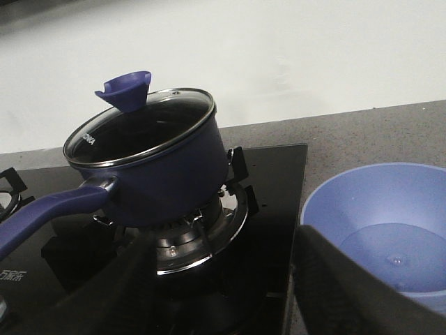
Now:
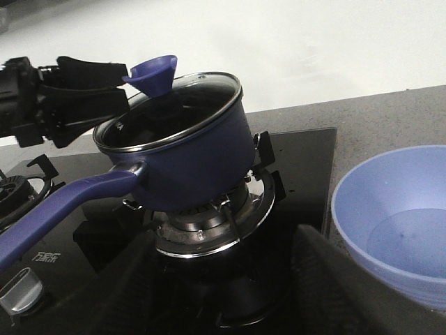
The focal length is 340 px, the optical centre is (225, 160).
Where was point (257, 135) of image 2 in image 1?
[231, 151]
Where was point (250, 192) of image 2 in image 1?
[223, 207]
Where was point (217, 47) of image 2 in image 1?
[192, 63]
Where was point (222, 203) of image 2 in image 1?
[195, 218]
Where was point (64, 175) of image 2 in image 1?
[33, 189]
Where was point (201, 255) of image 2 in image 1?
[173, 271]
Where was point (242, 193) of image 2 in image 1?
[216, 208]
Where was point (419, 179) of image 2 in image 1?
[384, 195]
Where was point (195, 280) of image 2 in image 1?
[167, 297]
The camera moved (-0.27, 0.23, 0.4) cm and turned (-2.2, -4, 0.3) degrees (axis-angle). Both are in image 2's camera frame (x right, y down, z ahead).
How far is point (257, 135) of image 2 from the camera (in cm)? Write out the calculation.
Match in image 1: (231, 151)
Lens distortion: small
With the camera's turn undone = (231, 151) rotated by (2.2, 4, -0.3) degrees = (255, 138)
Shift in y = 138 - 135 = 3 px, too small to triangulate
Depth ≈ 44.6 cm
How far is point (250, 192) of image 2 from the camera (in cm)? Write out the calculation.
Match in image 1: (223, 207)
Lens distortion: small
With the camera's turn undone = (223, 207) rotated by (2.2, 4, -0.3) degrees = (247, 194)
Shift in x = 247 - 250 = -3 px, too small to triangulate
Depth ≈ 43.8 cm
